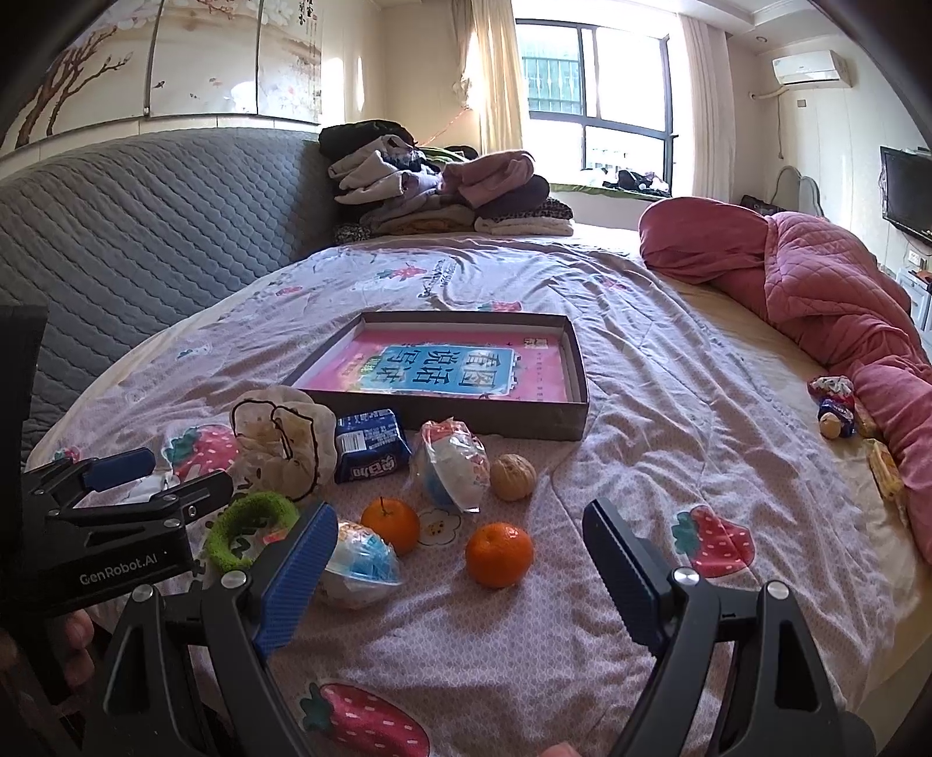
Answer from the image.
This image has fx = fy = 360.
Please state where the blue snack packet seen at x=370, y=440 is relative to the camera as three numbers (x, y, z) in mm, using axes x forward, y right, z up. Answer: (271, -71, -25)
